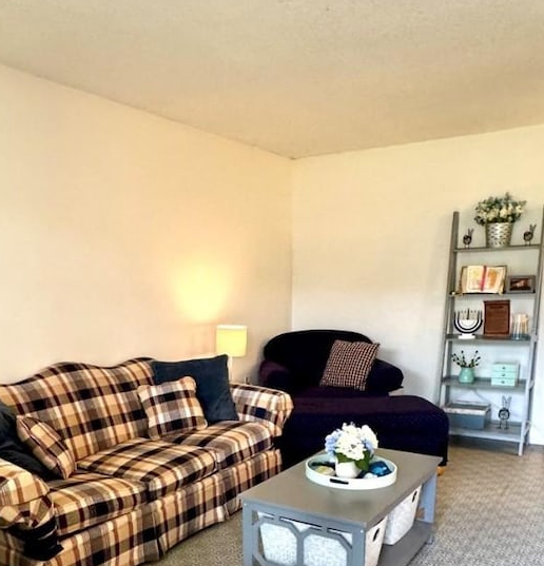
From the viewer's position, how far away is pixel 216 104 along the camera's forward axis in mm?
3782

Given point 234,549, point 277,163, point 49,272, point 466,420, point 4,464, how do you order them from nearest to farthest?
1. point 4,464
2. point 234,549
3. point 49,272
4. point 466,420
5. point 277,163

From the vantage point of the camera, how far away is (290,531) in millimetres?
2304

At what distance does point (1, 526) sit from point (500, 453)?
3562 millimetres

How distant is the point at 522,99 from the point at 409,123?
808 millimetres

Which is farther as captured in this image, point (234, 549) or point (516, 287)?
point (516, 287)

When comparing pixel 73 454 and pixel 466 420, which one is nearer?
pixel 73 454

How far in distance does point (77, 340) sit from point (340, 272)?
2.72 metres

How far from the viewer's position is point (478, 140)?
15.6 ft

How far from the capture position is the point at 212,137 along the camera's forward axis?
4.50 m

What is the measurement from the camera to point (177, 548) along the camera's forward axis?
109 inches

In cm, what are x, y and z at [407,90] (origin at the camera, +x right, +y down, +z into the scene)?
(84, -119, 357)

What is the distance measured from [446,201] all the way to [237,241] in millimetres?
1810

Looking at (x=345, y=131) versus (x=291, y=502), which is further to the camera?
(x=345, y=131)

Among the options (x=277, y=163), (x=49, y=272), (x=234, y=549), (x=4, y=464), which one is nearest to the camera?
(x=4, y=464)

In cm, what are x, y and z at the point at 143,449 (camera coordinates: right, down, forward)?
(-69, 90, 304)

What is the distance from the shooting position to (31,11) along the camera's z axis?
7.95 feet

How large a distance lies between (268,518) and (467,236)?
3.24 meters

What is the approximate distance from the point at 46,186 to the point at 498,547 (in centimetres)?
308

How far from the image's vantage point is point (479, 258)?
4805 mm

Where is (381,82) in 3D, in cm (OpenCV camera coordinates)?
(64, -118, 341)

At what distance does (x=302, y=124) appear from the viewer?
4.33 meters

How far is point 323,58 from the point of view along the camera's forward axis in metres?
3.01
